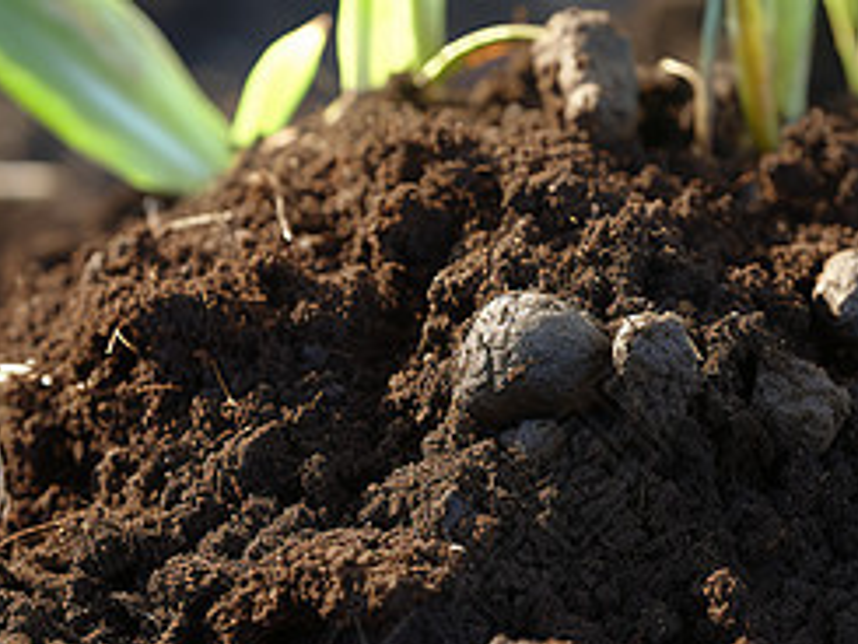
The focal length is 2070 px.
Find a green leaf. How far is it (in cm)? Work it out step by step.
Position in the image: (281, 82)
Opposite edges: (236, 145), (327, 15)
Size in pixels = sqrt((327 - 236)**2 + (145 - 15)**2) = 159 px
Real size ~ 2.4 cm
Depth = focal length * real size / size in pixels = 2070 * 2.4 / 159 = 31.2 cm
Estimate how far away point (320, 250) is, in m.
0.262
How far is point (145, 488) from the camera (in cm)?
24.5
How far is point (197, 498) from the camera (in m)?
0.239
